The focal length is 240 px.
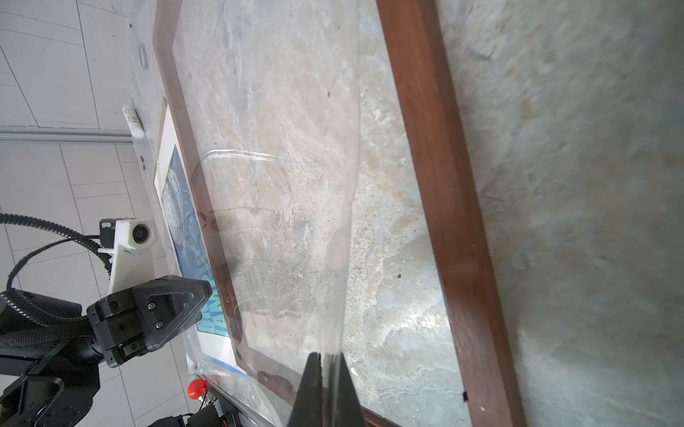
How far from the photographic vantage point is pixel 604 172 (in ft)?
0.235

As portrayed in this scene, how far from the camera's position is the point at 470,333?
0.341 feet

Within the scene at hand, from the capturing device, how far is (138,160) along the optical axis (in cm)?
73.9

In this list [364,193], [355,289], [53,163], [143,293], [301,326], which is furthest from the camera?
[53,163]

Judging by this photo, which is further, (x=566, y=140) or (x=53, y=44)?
(x=53, y=44)

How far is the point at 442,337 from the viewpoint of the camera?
121mm

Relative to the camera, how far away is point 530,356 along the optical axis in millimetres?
95

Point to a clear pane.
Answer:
(281,206)

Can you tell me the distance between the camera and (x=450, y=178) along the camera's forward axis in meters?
0.098

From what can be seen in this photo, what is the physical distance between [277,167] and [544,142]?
0.538 feet

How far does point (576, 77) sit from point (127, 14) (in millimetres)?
688

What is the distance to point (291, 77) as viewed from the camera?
0.535 feet

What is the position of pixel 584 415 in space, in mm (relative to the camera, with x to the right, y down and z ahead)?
(92, 62, 86)

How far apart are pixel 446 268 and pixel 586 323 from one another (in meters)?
0.046

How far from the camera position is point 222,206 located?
30.2 centimetres

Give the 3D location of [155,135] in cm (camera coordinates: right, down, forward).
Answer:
(-36.3, -18.3, 49.8)

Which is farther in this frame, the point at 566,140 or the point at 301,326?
the point at 301,326

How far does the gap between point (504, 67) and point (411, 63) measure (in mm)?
34
